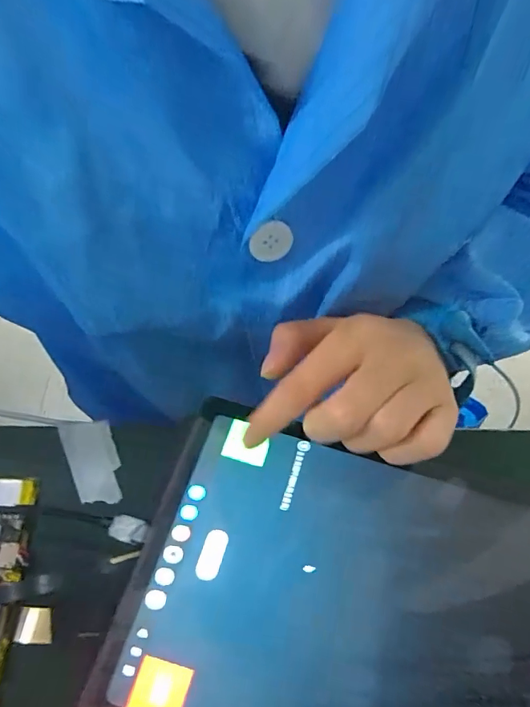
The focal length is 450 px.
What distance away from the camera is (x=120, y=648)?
6.84 inches

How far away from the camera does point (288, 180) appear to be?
17.5 centimetres

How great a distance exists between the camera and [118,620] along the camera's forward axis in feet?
0.591

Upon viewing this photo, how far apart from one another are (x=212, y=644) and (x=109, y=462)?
4.48 inches

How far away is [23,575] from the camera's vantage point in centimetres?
21.3

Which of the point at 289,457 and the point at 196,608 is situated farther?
the point at 289,457

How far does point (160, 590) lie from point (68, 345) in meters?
0.184

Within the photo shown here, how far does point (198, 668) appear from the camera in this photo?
16.9 cm

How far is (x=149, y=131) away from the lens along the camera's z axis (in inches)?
7.39

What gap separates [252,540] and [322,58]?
7.28 inches

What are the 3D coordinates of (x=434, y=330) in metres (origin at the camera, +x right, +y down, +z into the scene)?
(0.090, -0.010, 0.237)

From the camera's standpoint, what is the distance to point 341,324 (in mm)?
202

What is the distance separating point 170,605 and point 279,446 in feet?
0.293

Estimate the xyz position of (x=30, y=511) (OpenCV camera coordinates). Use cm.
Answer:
(-12.3, 8.4, 23.0)

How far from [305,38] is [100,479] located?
21.1 cm

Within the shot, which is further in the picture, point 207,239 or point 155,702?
point 207,239

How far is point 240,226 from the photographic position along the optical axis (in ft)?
0.693

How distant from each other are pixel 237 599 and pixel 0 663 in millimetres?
117

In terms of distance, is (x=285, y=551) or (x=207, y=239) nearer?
(x=285, y=551)

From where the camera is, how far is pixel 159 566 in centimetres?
19.2

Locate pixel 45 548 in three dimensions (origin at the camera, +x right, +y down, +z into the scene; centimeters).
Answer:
(-11.2, 10.1, 22.1)
